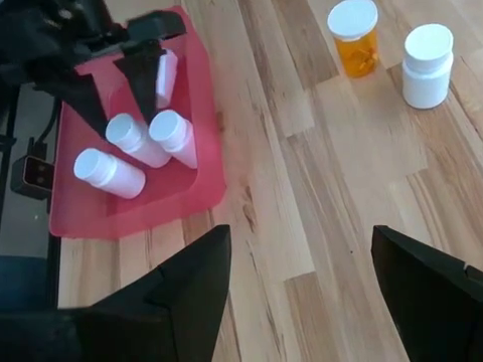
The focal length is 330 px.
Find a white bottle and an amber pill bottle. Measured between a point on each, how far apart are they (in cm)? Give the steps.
White bottle: at (427, 65), depth: about 26.0 cm
Amber pill bottle: at (353, 16), depth: about 29.8 cm
Gap across the image: about 7.7 cm
Depth gap = 29.8 - 26.0 = 3.8 cm
Total distance = sqrt(gap across the image^2 + depth gap^2) = sqrt(7.7^2 + 3.8^2) = 8.6 cm
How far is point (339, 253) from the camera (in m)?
0.295
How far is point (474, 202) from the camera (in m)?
0.271
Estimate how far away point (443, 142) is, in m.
0.297
